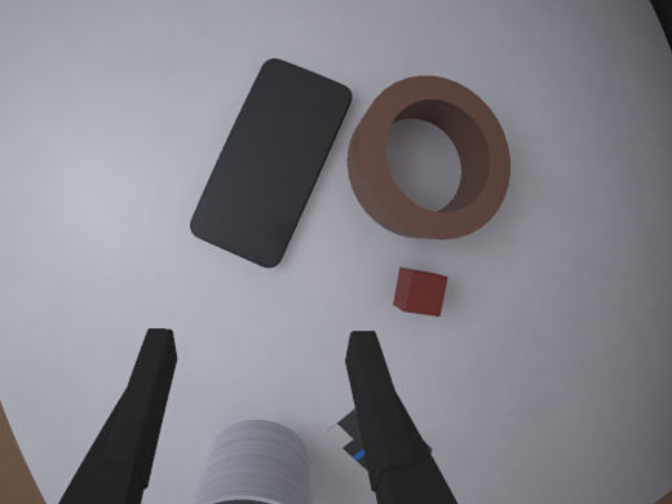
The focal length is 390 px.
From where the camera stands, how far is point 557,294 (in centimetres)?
31.8

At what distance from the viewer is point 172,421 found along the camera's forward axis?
0.919 ft

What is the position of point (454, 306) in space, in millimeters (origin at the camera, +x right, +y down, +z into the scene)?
(96, 43, 305)

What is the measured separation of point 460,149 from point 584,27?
0.24 m

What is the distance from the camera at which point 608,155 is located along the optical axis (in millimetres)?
321

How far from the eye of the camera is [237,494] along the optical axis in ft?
0.62

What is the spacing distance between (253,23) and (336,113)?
103 millimetres

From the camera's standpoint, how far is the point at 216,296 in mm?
280

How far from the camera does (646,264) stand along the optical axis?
1.098 feet

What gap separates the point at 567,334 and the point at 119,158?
42.1 cm

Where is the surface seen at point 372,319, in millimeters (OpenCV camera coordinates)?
(29, 51, 296)

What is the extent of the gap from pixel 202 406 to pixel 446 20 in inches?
15.23

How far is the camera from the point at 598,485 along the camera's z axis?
0.35 meters

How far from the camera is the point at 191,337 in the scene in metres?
0.28
